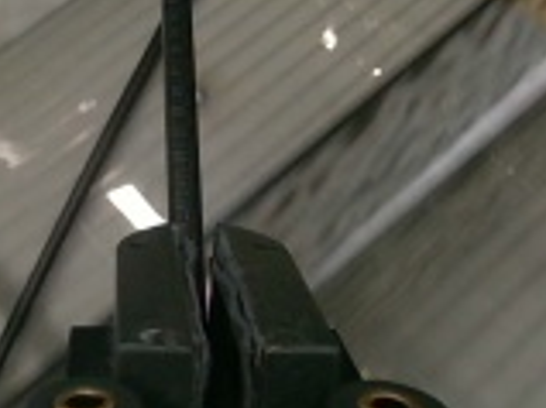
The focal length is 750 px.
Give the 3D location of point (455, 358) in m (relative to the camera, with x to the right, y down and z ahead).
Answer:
(0.050, 0.044, 0.224)

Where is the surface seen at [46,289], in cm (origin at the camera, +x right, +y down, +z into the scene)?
(-7.0, 2.7, 22.4)

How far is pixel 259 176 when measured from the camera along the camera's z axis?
9.91 inches

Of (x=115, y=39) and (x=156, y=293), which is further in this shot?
(x=115, y=39)

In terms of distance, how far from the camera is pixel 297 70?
10.96 inches

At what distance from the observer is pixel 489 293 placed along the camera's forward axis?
23.6cm

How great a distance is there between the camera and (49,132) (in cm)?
25.9

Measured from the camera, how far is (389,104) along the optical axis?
183 millimetres

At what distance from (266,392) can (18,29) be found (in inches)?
9.79

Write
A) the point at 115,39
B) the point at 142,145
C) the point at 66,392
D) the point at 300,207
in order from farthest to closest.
the point at 115,39
the point at 142,145
the point at 300,207
the point at 66,392

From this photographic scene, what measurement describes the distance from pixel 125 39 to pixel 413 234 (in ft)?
0.424

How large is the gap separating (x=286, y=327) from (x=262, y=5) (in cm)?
23.6

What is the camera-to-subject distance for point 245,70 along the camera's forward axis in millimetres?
277

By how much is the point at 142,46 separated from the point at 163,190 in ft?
0.221

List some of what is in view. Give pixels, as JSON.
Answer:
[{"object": "black chopstick", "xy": [176, 39]}]

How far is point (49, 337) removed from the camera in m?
0.215

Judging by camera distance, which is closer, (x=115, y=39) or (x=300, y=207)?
(x=300, y=207)

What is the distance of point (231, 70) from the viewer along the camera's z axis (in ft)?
0.908
